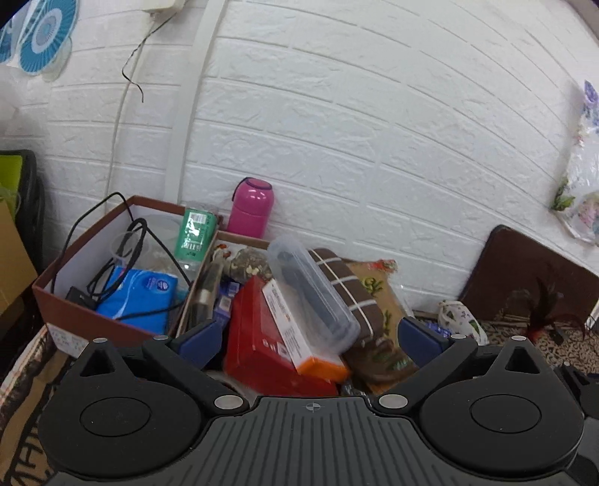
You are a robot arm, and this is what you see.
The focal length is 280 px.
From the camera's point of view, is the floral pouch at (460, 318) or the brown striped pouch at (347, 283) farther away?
the floral pouch
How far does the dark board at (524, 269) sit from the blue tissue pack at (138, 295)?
817 millimeters
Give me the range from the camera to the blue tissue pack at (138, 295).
296 millimeters
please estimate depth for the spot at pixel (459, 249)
553 millimeters
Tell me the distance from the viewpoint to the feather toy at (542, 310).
479 millimeters
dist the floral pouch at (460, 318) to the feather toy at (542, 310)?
235 millimeters
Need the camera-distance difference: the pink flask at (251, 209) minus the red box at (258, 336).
187 millimeters
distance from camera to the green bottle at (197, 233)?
391 millimeters
